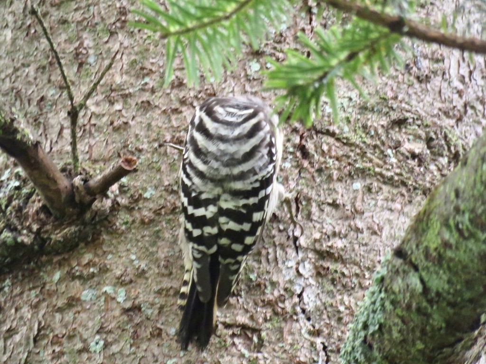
<question>is the thin brown twig at pixel <55, 54> nearer to camera compared to point <406, 166></question>
<answer>Yes.</answer>
<question>Let me know the depth of point <42, 260>. In millimeters, please. Just the number.</question>
<answer>414</answer>
<question>Please compute the straight-line distance between the thin brown twig at pixel <55, 54> and point <252, 266>. In millimeters, please. Just the number.</question>
<answer>143</answer>
<question>how far between point <42, 260> and point <406, 166>
In millimeters, please. Just the number.</question>
<answer>194</answer>
<question>What is the depth value of point <252, 266> (millimeters)? Just the number.</question>
<answer>427</answer>
